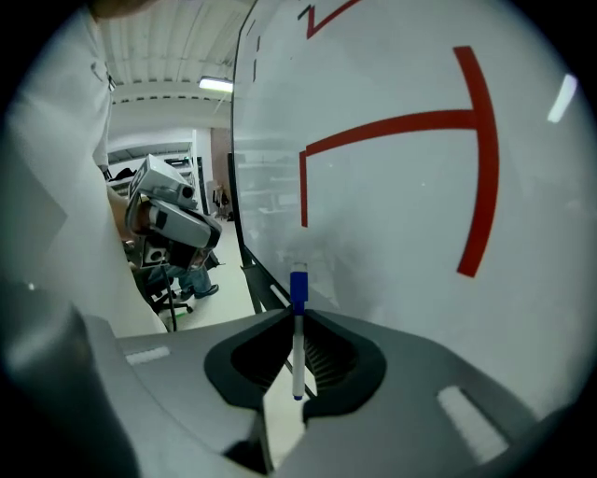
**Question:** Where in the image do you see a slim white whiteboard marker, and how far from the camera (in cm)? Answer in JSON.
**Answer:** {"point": [298, 350], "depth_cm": 10.2}

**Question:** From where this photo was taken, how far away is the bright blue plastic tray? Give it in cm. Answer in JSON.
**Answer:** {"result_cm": null}

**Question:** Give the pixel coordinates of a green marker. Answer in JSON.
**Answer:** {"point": null}

